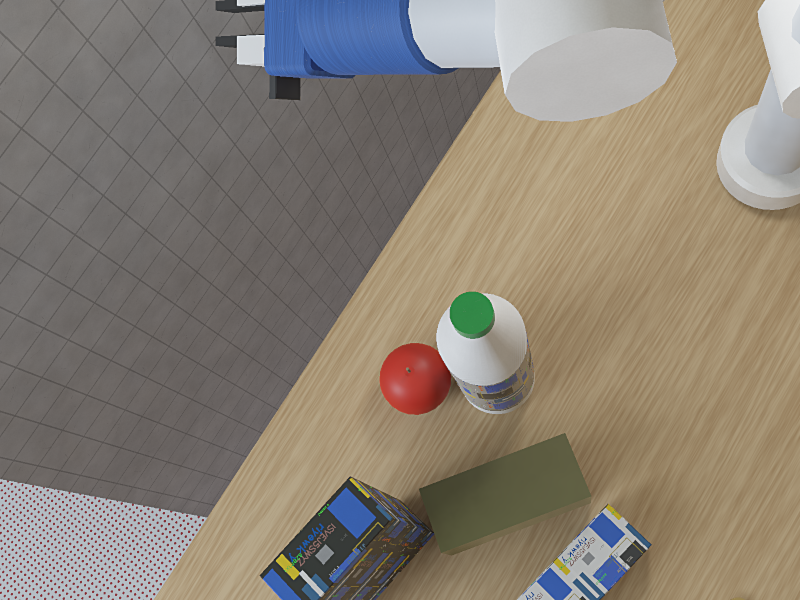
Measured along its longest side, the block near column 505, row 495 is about 12.4 centimeters.
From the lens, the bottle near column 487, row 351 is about 65.0 centimeters away.
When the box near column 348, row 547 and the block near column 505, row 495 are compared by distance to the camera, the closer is the box.
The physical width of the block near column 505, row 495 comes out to 5.6 centimeters.
